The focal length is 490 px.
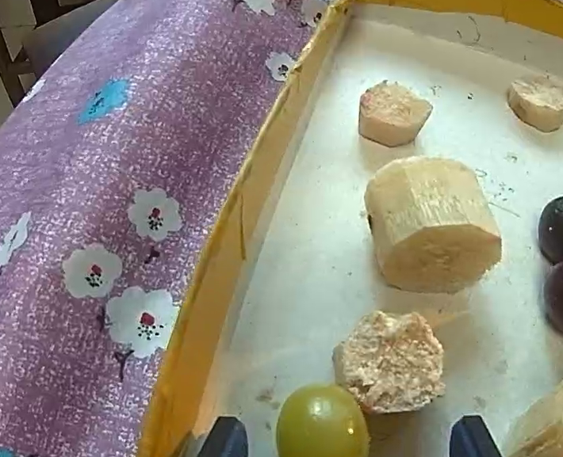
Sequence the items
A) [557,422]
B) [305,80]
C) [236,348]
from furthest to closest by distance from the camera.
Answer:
[305,80], [236,348], [557,422]

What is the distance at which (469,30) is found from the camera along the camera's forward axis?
8.99 inches

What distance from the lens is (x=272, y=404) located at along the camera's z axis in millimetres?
132

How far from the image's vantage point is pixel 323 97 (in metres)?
0.204

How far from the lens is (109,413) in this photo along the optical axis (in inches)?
5.17

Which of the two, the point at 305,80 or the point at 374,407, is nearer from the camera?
the point at 374,407

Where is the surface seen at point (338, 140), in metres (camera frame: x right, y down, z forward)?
(0.022, -0.035, 0.191)

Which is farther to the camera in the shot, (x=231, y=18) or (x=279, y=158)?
(x=231, y=18)

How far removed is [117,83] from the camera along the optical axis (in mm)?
168

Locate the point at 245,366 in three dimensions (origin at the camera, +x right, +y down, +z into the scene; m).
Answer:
(-0.011, 0.040, 0.138)

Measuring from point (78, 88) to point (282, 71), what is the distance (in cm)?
9.2

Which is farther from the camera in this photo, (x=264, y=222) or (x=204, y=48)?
(x=204, y=48)

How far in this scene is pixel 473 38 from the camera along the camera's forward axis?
0.231m

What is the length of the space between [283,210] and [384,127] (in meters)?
0.051

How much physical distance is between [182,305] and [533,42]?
22.2 cm

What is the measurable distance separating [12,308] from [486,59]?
240 mm

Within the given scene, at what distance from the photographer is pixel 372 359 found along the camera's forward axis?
12.6 cm

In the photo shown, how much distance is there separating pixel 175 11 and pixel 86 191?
91mm

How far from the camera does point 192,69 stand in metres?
0.176

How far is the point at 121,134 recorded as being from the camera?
0.157 metres

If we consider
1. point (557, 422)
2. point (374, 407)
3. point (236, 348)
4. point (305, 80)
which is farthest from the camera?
point (305, 80)

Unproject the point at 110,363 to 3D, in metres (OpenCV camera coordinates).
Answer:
(-0.053, 0.039, 0.138)

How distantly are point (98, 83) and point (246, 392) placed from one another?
13.0 cm
